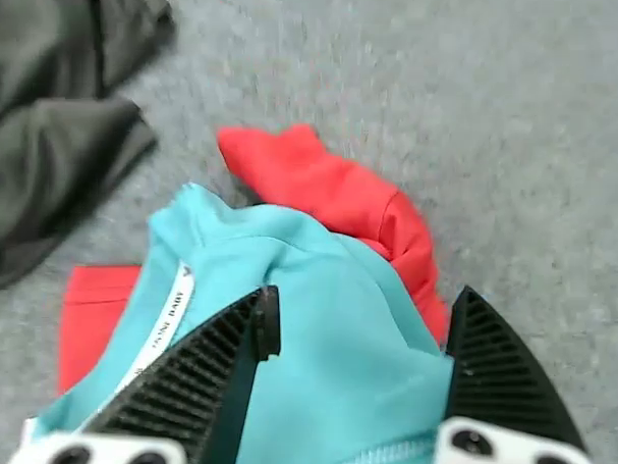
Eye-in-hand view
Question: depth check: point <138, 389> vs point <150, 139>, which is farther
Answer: Point <150, 139>.

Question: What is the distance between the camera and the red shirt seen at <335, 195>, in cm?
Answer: 22.4 centimeters.

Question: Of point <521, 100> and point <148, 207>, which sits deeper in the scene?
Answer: Point <521, 100>.

